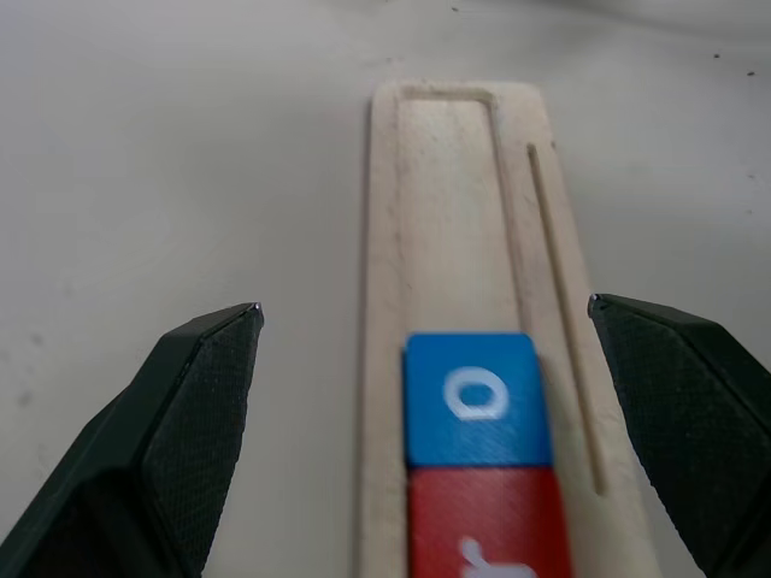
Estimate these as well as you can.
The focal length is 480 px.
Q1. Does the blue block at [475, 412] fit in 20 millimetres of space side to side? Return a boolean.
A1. False

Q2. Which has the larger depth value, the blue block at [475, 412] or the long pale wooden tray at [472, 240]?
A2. The long pale wooden tray

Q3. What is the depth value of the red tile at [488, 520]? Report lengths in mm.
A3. 95 millimetres

